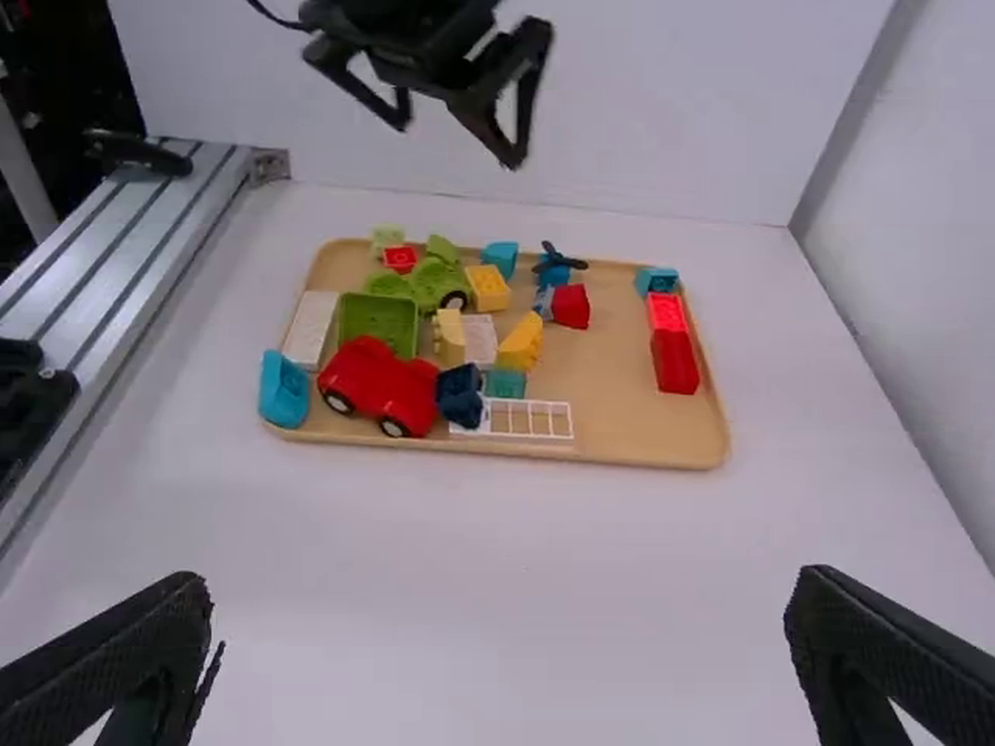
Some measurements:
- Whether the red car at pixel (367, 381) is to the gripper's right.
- no
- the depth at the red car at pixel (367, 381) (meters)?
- 0.462 metres
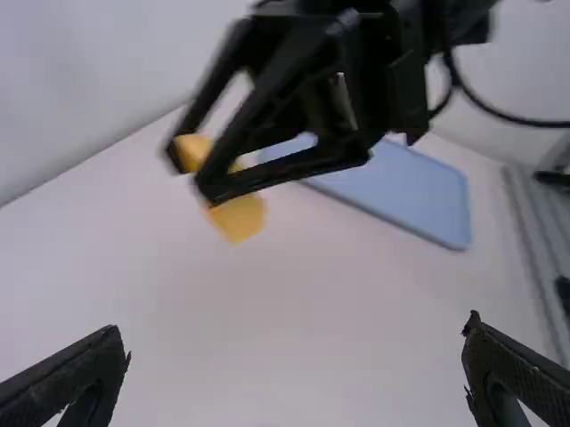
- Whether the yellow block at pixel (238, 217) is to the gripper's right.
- no
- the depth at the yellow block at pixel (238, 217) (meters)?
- 0.172 metres
